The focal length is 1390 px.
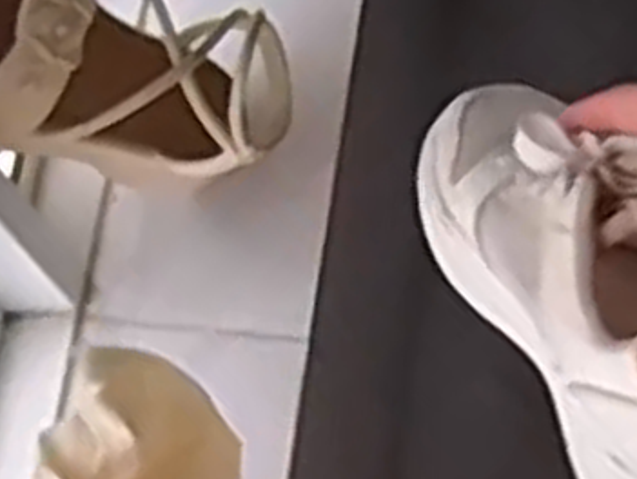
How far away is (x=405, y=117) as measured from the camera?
150.1 centimetres

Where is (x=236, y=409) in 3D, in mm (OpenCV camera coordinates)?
(-42, 89, 751)

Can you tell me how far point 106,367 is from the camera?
1.443 feet

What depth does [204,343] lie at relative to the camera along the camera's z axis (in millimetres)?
755

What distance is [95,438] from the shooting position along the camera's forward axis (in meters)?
0.419

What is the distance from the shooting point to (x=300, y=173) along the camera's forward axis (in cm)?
81.1

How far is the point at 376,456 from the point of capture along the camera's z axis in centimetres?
146.1

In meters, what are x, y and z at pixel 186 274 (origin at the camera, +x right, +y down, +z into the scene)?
(-0.074, 0.019, 0.802)

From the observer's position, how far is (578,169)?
1.676 feet

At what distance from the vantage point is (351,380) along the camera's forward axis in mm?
1467

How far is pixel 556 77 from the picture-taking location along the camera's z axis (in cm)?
151.4

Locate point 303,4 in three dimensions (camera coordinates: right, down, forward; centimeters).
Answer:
(-0.9, -14.6, 86.2)
